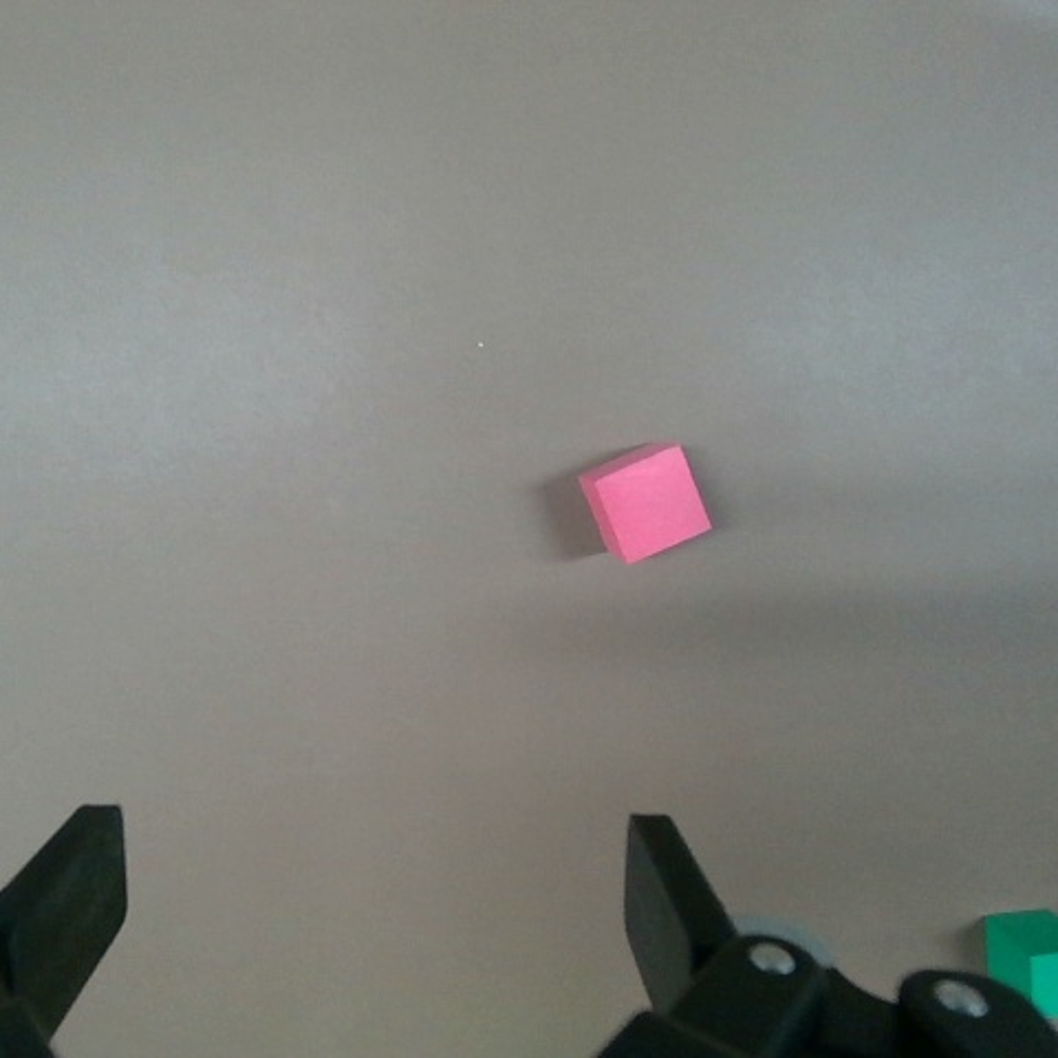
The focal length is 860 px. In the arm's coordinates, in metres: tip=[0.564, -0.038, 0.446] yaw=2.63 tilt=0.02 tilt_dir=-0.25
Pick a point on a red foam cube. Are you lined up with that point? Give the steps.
Red foam cube: pixel (646, 501)
Going straight down, the gripper lands at: (427, 567)
Gap right in the picture ≈ 0.142 m
Gap up in the picture ≈ 0.048 m
Picture right, in the arm's axes = (cos(yaw), sin(yaw)) = (cos(2.63), sin(2.63)) = (-0.872, 0.490)
Picture up, in the arm's axes = (-sin(yaw), cos(yaw)) = (-0.490, -0.872)
Move = gap right × picture right + gap up × picture up = 0.142 × (-0.872, 0.490) + 0.048 × (-0.490, -0.872) = (-0.147, 0.028) m
Target = tip + move = (0.564, -0.038) + (-0.147, 0.028) = (0.417, -0.010) m
Distance to move = √((-0.147)² + 0.028²) = 0.150 m
Lined up (within 0.02 m)? 0.150 ≥ 0.02, so no
